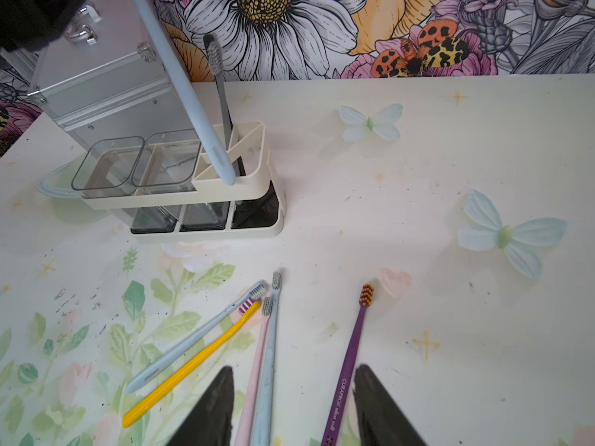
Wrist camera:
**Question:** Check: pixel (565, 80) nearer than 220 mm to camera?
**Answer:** Nope.

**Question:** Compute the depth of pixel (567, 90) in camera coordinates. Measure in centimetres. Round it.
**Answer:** 40 cm.

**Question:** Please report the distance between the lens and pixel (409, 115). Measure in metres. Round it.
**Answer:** 0.42 m.

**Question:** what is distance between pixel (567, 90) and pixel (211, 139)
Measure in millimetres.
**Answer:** 534 mm.

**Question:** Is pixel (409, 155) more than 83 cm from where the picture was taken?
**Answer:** Nope.

